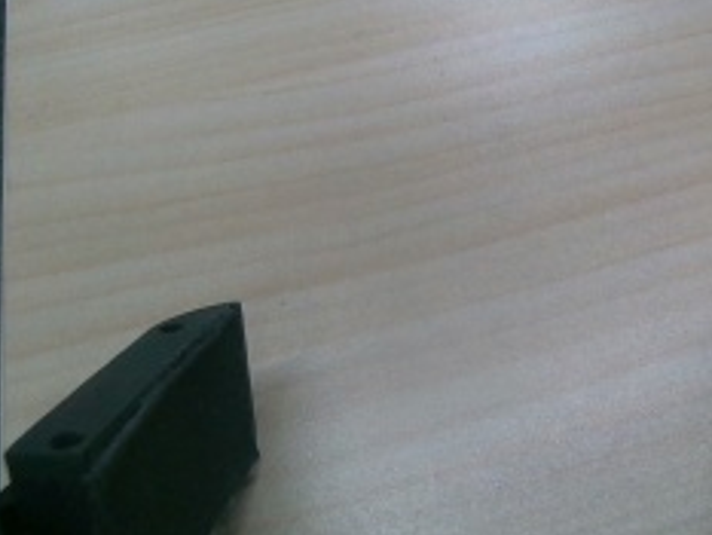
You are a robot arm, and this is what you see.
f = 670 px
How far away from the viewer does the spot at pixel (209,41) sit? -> approx. 6.0 inches
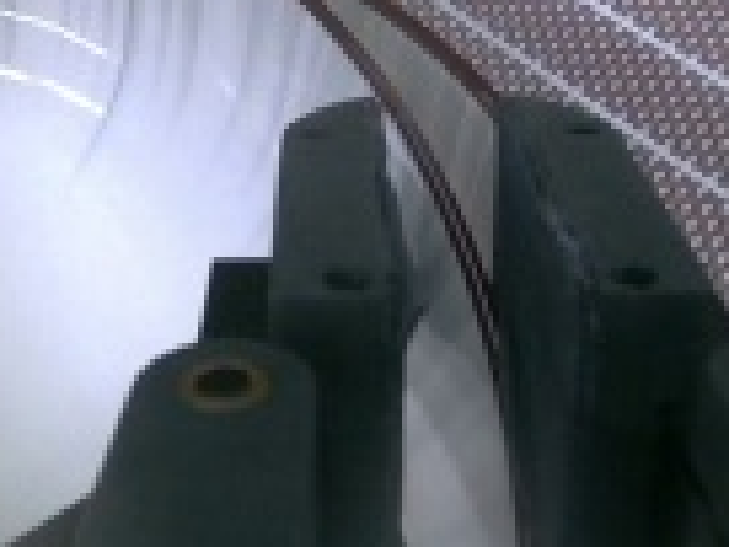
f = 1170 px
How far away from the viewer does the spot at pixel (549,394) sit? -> approx. 3.3 inches
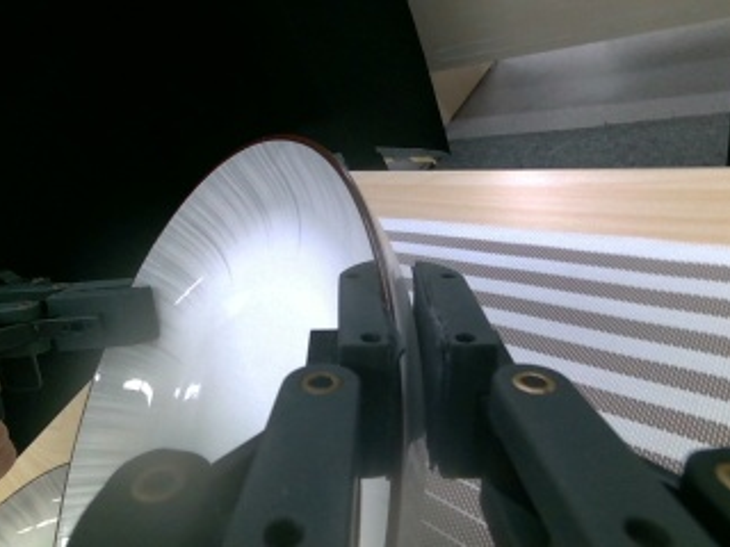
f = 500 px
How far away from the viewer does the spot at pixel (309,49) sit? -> approx. 55.1 inches
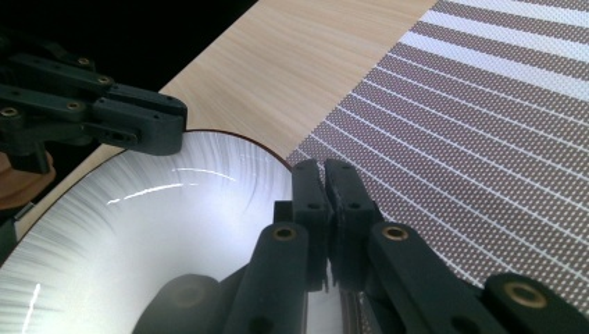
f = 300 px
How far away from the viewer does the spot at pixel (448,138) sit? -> approx. 6.2 inches
